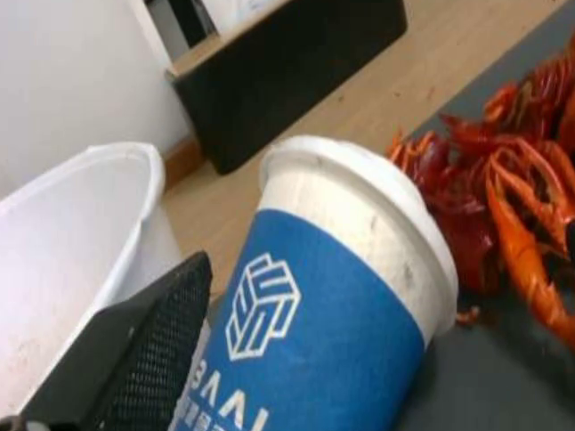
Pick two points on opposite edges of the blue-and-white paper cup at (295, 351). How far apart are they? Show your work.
Physical size ≈ 6.8 cm
Edges: (216, 324), (406, 389)
Size in pixels = sqrt((406 - 216)^2 + (389 - 324)^2) = 201 px
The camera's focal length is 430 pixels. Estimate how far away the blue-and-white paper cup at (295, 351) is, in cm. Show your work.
Depth = focal length * physical size / size in pixels = 430 * 6.8 / 201 = 14.5 cm
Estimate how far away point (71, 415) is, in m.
0.07
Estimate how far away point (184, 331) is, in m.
0.10
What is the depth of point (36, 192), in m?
0.26
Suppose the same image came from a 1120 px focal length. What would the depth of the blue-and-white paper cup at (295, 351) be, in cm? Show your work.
Depth = focal length * physical size / size in pixels = 1120 * 6.8 / 201 = 37.9 cm
